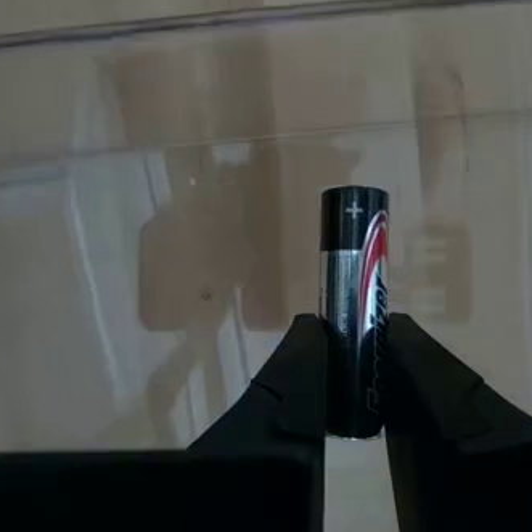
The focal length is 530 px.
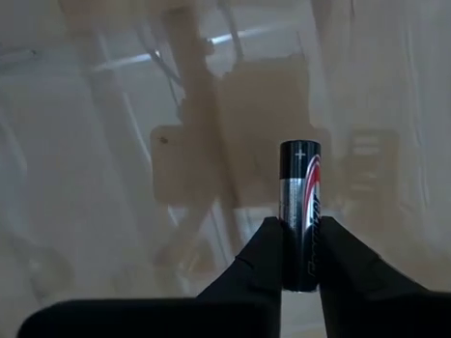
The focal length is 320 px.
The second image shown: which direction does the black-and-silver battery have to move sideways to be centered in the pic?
Left.
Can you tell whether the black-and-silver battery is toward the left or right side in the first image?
Right.
